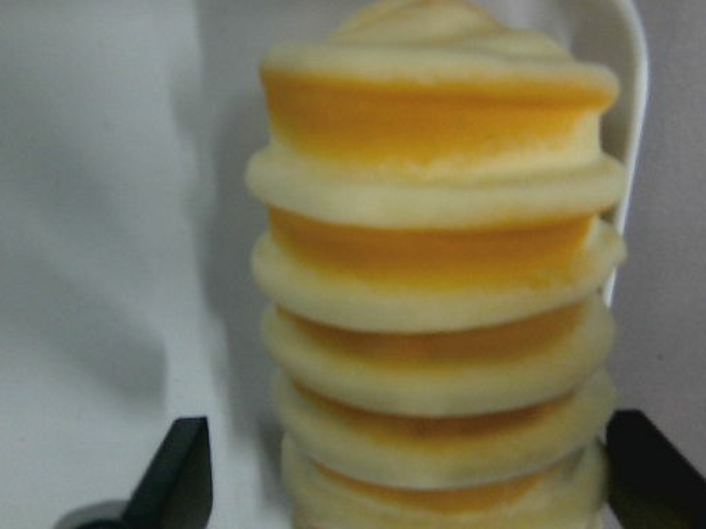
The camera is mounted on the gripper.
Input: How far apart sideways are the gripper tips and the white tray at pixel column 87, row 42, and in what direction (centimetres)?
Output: left: 6.3
